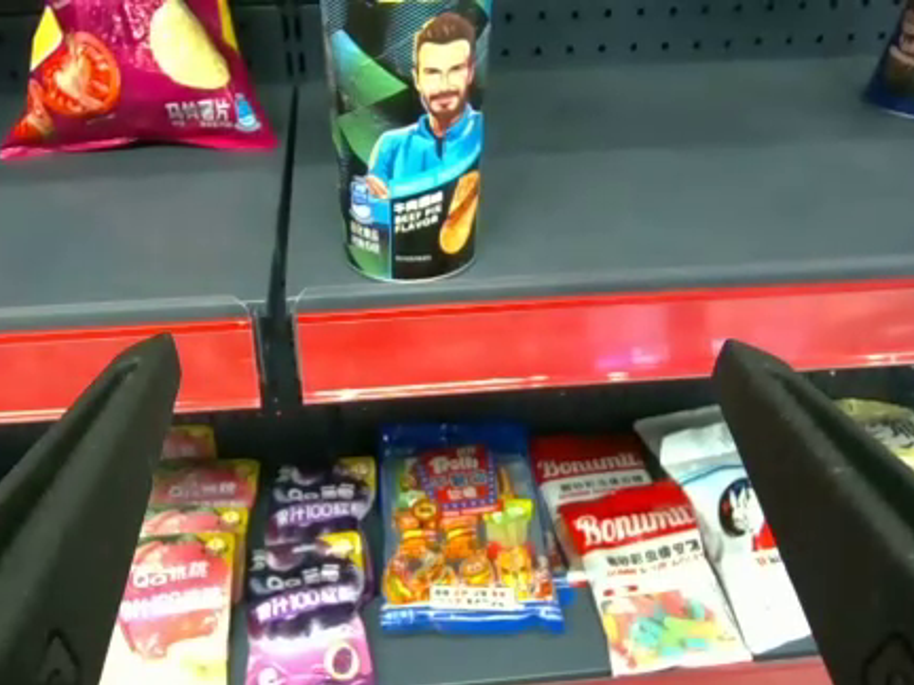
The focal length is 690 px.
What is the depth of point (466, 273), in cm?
30.8
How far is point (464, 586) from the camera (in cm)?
62.0
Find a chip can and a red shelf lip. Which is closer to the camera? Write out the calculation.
Chip can: pixel (407, 45), depth ~ 24.1 cm
Red shelf lip: pixel (472, 347), depth ~ 30.2 cm
Depths: 24.1 < 30.2
Closer: chip can
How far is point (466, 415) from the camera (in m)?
0.761
